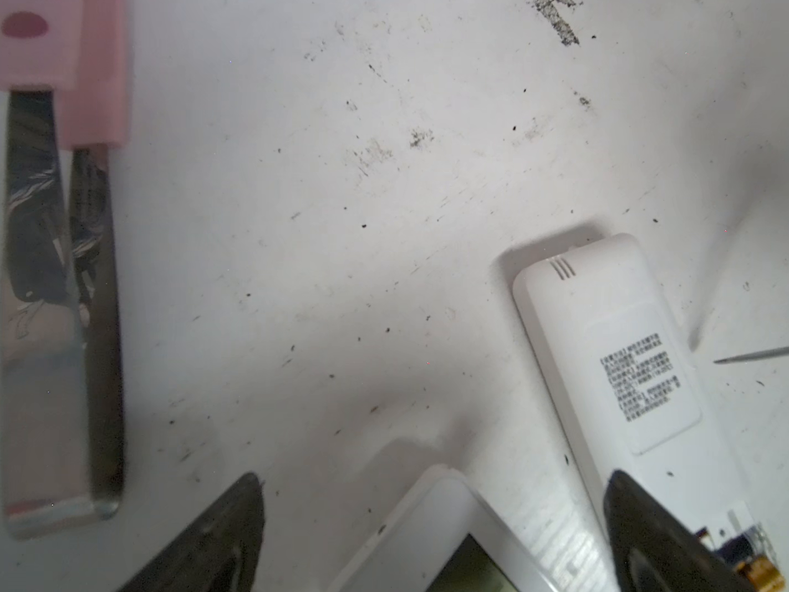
**Question:** Going from the top of the image toward the bottom, which do you get to later: the battery at (754, 564) or the face-down remote at (621, 353)?
**Answer:** The battery.

**Question:** If a crop box centered on the face-down remote at (621, 353) were slid until it was centered on the battery at (754, 564), would it slide left or right?
**Answer:** Right.

**Question:** Suppose the picture is reflected across a vertical line. Would the battery at (754, 564) then sit to the left or right of the face-down remote at (621, 353)?
**Answer:** Left.

